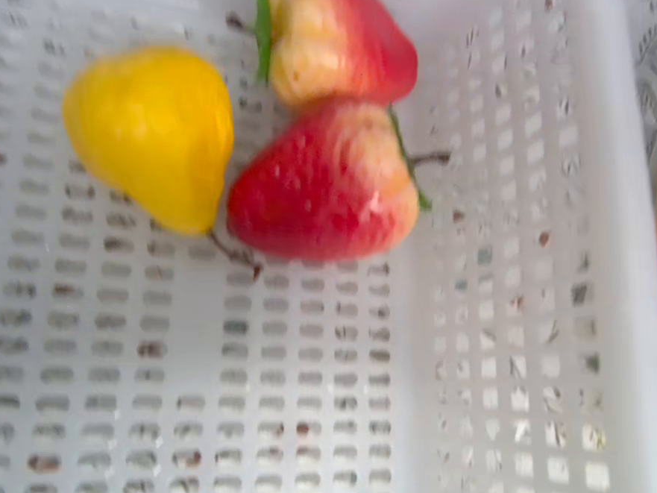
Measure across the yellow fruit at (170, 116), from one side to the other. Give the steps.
True span ≈ 5.2 cm
Edge pixels: (117, 189), (210, 63)
Span in pixels = √((210 − 117)² + (189 − 63)²) = 157 px
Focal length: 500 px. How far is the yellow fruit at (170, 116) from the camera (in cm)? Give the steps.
Distance = focal length × true span ÷ span in pixels = 500 × 5.2 ÷ 157 = 16.6 cm
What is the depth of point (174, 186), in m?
0.17
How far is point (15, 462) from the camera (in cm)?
17.7
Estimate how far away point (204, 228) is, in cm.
19.5
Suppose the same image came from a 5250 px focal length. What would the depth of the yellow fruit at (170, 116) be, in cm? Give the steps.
Distance = focal length × true span ÷ span in pixels = 5250 × 5.2 ÷ 157 = 173.9 cm
